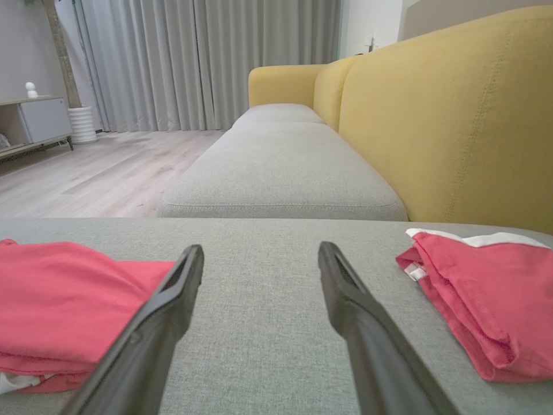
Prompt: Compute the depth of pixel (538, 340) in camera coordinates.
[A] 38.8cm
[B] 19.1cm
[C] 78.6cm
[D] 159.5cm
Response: [B] 19.1cm

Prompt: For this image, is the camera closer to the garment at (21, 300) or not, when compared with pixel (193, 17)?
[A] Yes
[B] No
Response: [A] Yes

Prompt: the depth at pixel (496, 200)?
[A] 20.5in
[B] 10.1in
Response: [A] 20.5in

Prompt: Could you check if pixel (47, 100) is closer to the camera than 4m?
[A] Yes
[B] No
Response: [A] Yes

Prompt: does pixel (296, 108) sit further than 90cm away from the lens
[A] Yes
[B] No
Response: [A] Yes

